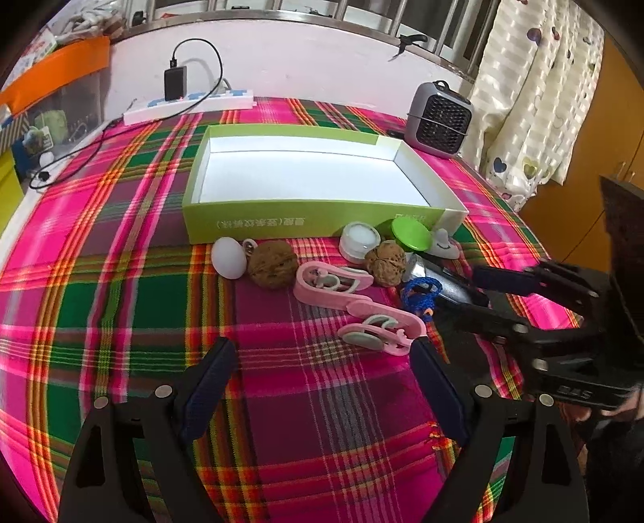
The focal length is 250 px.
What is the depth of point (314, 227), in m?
0.177
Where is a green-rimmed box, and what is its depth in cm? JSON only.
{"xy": [260, 180], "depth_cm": 21.8}
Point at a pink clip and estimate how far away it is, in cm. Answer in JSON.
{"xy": [327, 285], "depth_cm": 14.8}
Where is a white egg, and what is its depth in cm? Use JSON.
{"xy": [229, 256], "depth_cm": 13.5}
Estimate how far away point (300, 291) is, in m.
0.141
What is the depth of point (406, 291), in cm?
15.3
